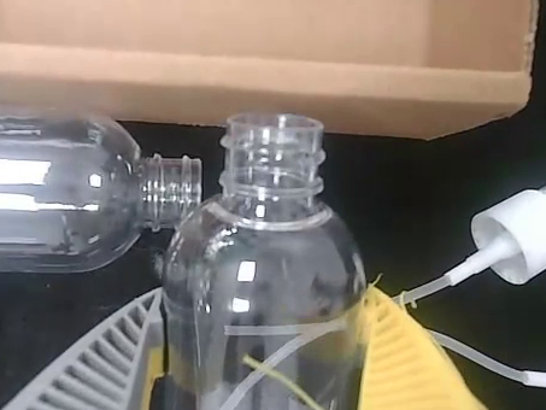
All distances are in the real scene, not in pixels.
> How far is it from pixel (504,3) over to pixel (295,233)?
75 millimeters
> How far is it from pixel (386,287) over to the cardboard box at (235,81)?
91 millimeters
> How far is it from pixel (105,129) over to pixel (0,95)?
27 millimeters
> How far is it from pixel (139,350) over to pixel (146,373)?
5 millimeters
